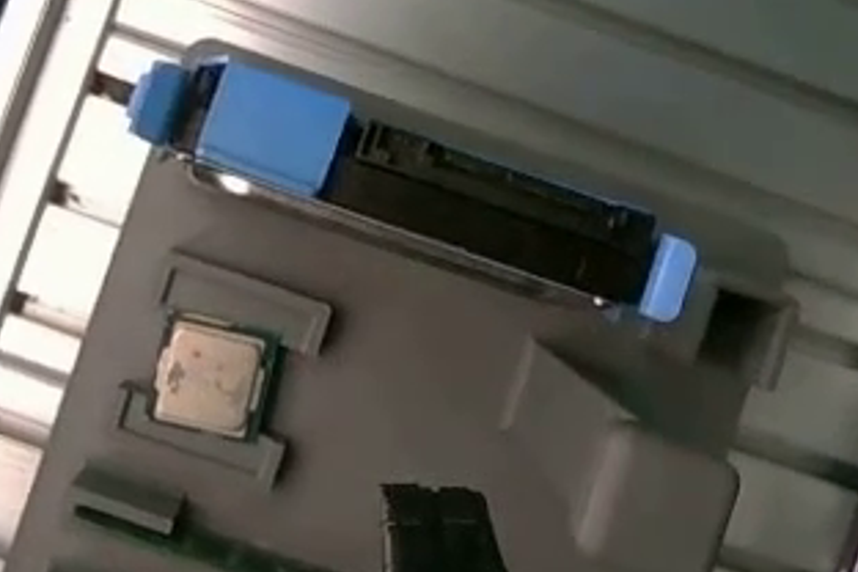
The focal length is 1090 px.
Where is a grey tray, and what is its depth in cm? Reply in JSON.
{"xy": [383, 383], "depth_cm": 36.4}
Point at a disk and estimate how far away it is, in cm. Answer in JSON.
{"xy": [438, 202], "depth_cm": 21.9}
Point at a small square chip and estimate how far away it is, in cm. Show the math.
Position in the image: (204, 383)
Edge pixels: (157, 363), (261, 389)
Span in the image = √((261 − 157)² + (389 − 363)²) = 107 px
True span ≈ 3.5 cm
Depth = focal length × true span / span in the image = 1090 × 3.5 / 107 = 35.7 cm
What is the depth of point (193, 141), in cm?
21.7
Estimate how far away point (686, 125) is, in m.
0.38
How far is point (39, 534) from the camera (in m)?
0.36
